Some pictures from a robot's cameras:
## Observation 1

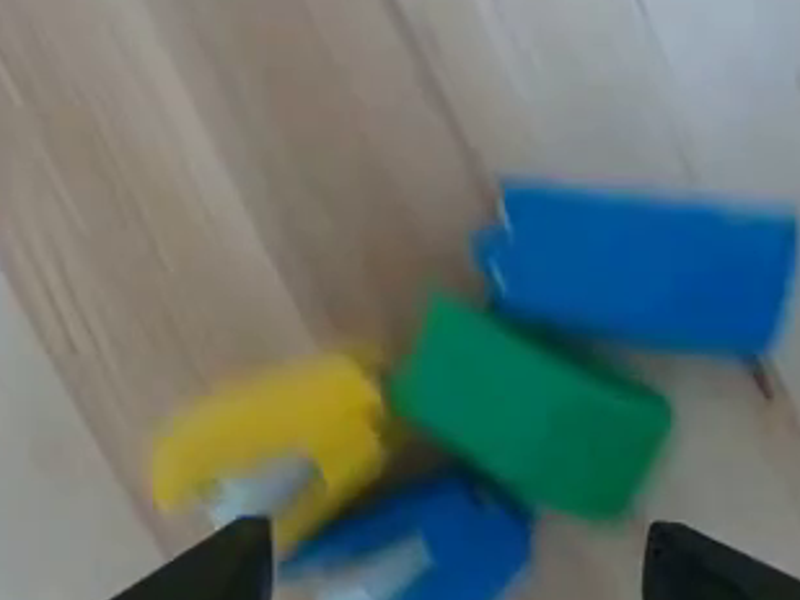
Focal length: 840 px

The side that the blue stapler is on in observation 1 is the right.
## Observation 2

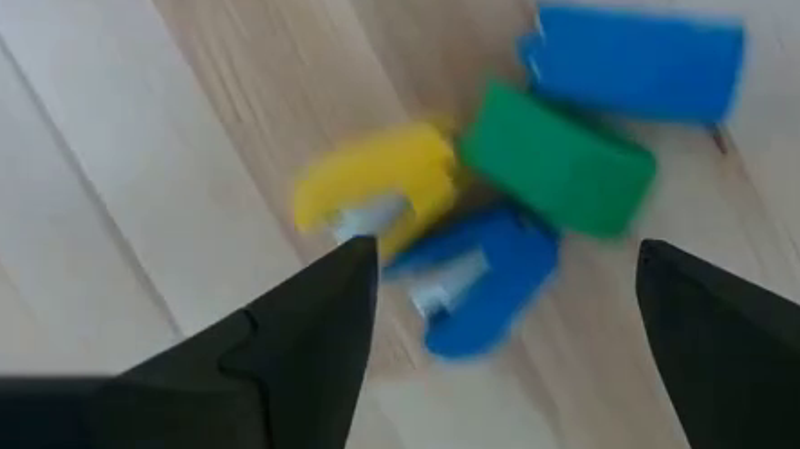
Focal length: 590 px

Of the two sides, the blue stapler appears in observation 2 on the right.
